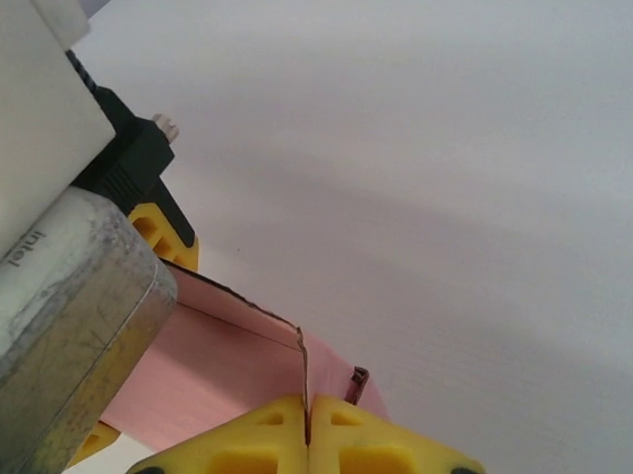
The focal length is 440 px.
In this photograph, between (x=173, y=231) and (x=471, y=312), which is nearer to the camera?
(x=173, y=231)

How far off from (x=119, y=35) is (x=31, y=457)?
0.599 m

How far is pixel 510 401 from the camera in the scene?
190 millimetres

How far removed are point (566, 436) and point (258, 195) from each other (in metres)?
0.221

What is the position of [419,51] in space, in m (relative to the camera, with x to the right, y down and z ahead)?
(0.080, -0.145, 0.351)

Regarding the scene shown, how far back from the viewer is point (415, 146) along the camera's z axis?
29.2 cm

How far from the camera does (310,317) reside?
240mm

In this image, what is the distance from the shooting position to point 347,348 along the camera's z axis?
0.224 metres

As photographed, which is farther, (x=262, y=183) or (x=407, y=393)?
(x=262, y=183)

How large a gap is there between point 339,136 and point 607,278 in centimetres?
18.8

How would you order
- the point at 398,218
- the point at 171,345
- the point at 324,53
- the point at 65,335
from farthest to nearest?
the point at 324,53
the point at 398,218
the point at 171,345
the point at 65,335

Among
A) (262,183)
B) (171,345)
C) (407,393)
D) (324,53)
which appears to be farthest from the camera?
(324,53)

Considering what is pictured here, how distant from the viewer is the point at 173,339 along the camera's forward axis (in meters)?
0.111

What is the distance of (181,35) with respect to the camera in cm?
49.4

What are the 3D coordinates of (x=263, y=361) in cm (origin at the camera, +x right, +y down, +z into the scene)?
(-1.3, 3.0, 10.7)

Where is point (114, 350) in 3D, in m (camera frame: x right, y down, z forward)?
(-0.033, 0.018, 0.070)

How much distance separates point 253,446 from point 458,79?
0.309m

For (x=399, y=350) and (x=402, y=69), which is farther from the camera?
(x=402, y=69)

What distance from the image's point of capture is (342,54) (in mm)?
379

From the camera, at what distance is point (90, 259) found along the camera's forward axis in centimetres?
6.1

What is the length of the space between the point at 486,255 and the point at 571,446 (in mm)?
95

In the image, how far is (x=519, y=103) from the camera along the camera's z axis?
28.9 cm

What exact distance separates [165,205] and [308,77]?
10.17 inches
